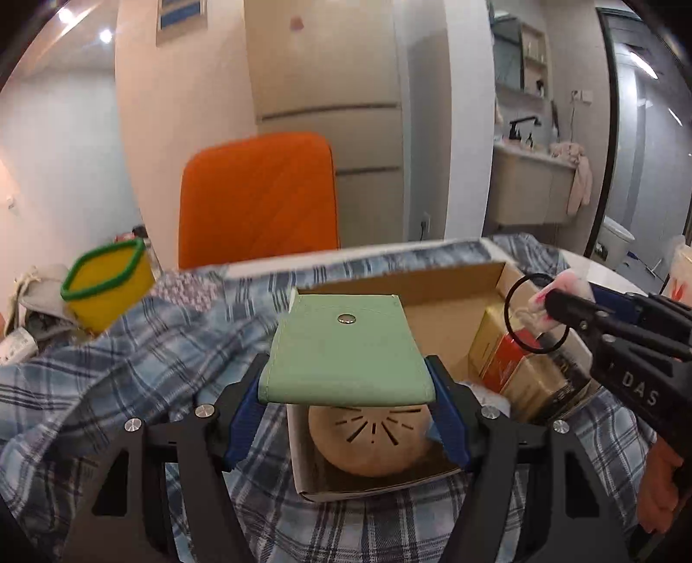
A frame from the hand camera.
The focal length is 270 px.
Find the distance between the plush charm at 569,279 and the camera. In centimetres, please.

It's about 12.2 centimetres away.

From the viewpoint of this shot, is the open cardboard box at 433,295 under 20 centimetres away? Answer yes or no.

No.

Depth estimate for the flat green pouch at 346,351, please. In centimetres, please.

The camera is 11.9 centimetres from the flat green pouch at 346,351.

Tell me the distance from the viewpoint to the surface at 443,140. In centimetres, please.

100.2 centimetres or so.

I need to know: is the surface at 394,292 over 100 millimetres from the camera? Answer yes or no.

Yes.

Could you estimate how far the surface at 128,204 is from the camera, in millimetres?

2185 millimetres, roughly.

